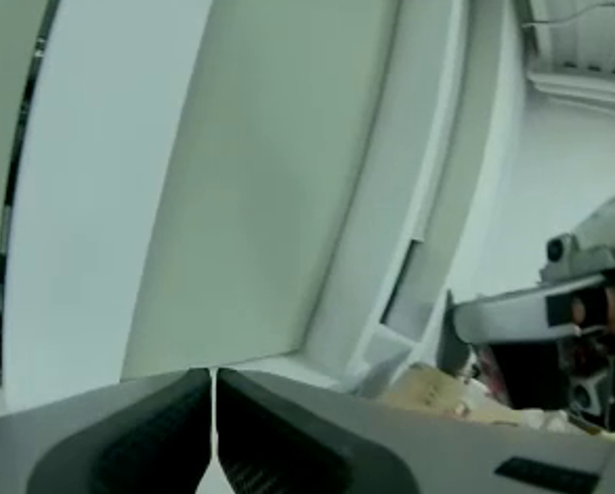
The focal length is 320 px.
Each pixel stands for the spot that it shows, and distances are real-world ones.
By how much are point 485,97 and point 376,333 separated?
1.455m

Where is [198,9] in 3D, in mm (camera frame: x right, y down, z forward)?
(-143, -359, 380)

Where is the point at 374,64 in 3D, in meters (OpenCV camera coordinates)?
(0.266, -0.629, 1.047)

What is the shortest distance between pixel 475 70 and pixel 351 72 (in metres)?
1.239

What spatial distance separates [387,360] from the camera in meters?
1.552

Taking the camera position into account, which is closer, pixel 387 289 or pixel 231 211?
pixel 231 211

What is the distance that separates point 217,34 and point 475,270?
8.004ft

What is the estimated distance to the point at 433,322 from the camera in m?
1.894

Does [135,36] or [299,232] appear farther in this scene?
[299,232]

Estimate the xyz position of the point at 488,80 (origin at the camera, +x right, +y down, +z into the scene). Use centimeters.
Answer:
(109.5, -90.5, 169.3)

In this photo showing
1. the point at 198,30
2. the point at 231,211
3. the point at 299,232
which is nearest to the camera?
the point at 198,30

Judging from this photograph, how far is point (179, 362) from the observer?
834 millimetres

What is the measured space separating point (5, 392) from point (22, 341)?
114 millimetres

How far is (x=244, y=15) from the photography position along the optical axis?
61.5 cm

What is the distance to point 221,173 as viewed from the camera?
0.720m

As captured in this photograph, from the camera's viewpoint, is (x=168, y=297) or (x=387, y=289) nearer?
(x=168, y=297)

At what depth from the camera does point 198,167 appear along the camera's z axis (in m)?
0.666

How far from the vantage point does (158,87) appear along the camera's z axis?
1.249 feet

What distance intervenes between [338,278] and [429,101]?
0.694 meters

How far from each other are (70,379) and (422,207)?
1.736 metres

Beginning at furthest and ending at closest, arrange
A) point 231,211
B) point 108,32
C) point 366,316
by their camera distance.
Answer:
point 366,316 > point 231,211 > point 108,32

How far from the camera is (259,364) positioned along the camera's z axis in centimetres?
108.9

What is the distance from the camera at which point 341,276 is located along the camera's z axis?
1203 millimetres
